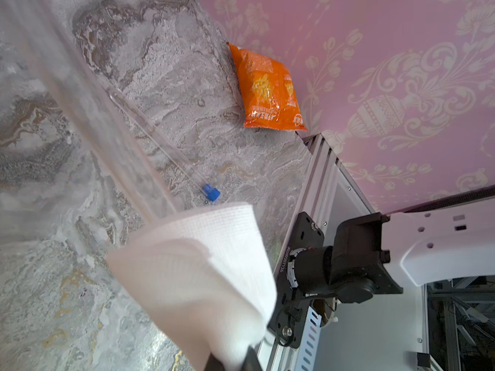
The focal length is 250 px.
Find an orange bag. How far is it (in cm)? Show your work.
Position in the image: (271, 108)
Opposite edges: (240, 91), (292, 82)
Apparent size = sqrt((292 - 240)^2 + (91 - 82)^2) = 53 px
Actual size ≈ 8.9 cm
Distance from the camera = focal length * actual size / apparent size = 250 * 8.9 / 53 = 42.0 cm
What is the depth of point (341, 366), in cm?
41.8
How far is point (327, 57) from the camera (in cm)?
45.6
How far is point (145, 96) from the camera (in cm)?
29.9
